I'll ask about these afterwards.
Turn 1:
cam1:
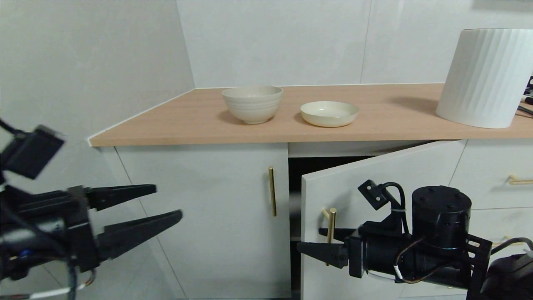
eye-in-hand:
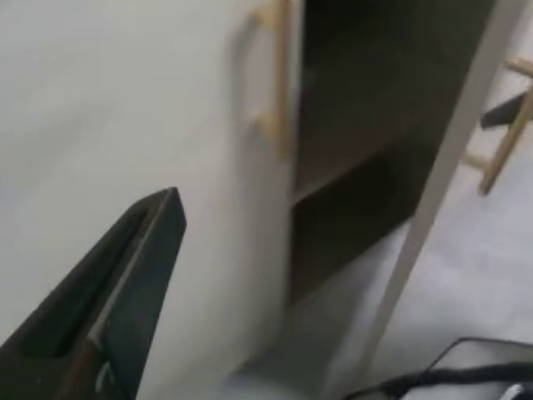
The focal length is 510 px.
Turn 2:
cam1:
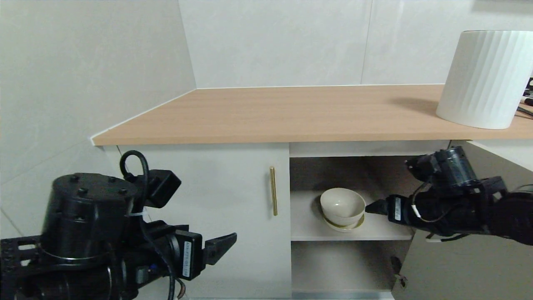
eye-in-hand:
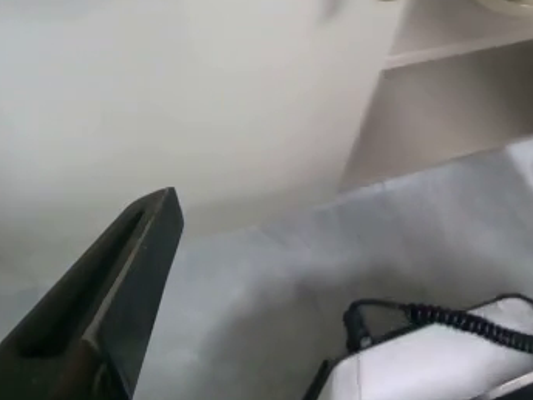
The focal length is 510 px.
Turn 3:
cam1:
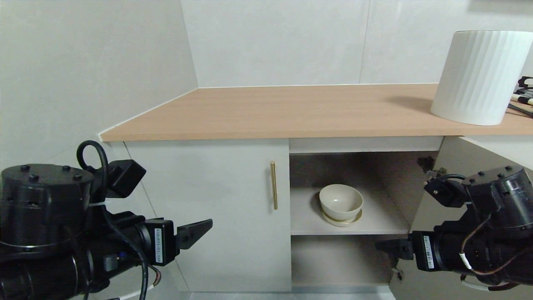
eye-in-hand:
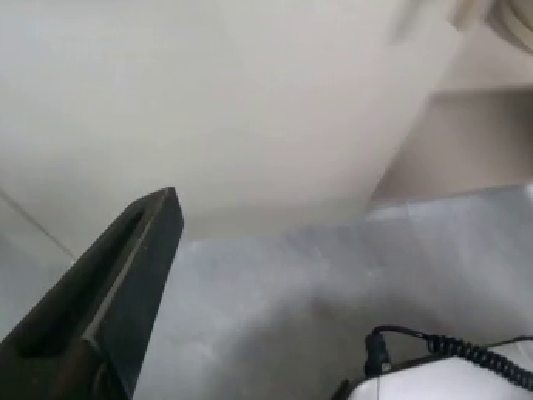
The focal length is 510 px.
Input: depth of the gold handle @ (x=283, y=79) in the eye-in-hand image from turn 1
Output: 31.5cm.
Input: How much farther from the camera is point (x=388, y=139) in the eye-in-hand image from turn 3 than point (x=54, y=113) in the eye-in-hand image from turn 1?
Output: 20.2cm.
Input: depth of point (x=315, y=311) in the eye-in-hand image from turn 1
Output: 86.5cm.
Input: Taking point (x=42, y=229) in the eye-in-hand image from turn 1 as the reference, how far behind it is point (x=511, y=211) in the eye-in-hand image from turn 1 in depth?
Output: 76.3cm.
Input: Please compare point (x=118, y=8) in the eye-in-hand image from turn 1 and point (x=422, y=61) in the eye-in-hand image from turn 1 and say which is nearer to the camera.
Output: Point (x=118, y=8) in the eye-in-hand image from turn 1.
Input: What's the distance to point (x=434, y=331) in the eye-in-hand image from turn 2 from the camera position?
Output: 51.9cm.
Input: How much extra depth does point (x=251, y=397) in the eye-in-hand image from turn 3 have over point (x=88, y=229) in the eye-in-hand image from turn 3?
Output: 23.6cm.
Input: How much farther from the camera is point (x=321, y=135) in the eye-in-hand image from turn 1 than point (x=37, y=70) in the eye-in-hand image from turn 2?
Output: 34.1cm.
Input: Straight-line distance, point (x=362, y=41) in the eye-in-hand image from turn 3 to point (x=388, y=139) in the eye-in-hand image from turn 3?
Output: 15.9cm.
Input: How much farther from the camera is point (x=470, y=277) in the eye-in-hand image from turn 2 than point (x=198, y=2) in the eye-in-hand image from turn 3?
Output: 51.5cm.
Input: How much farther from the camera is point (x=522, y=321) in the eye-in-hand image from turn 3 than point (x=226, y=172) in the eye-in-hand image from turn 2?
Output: 32.0cm.
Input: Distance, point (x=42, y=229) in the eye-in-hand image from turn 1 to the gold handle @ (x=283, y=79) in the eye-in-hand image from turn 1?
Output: 15.9cm.
